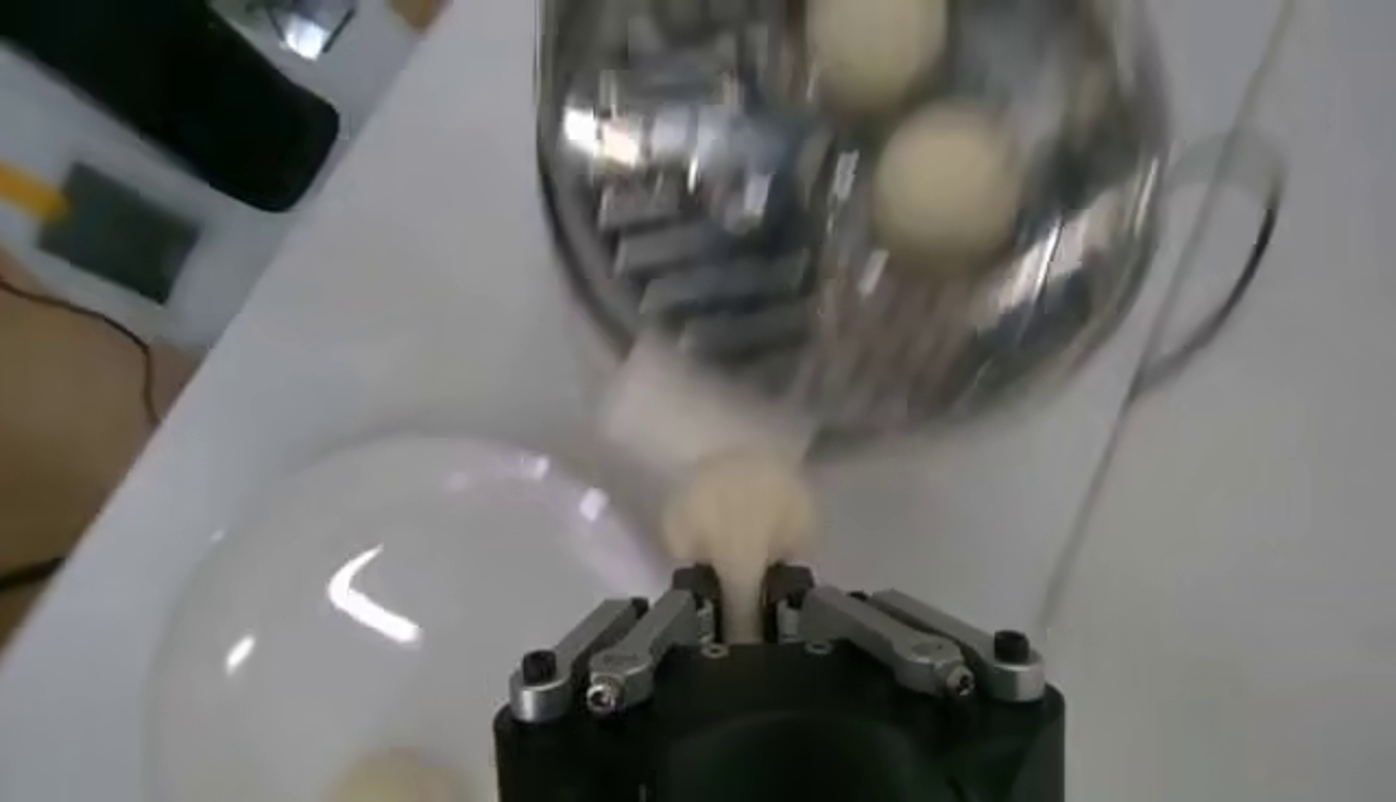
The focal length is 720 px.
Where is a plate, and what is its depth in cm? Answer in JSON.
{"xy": [419, 563], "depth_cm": 45.2}
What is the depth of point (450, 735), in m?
0.449
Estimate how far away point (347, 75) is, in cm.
97.8
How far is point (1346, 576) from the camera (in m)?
0.621
